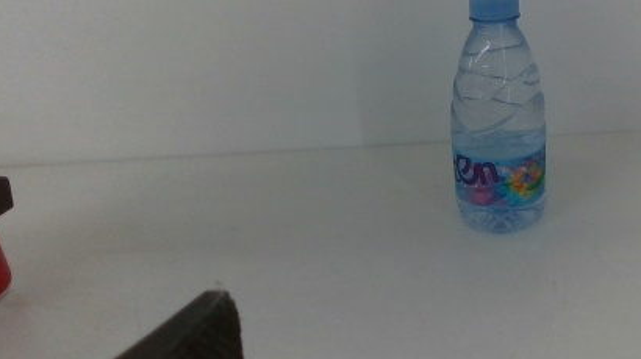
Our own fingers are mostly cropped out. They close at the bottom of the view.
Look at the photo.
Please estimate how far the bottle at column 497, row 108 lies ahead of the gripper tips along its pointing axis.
13.6 inches
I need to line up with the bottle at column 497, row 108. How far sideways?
1.7 inches to the right
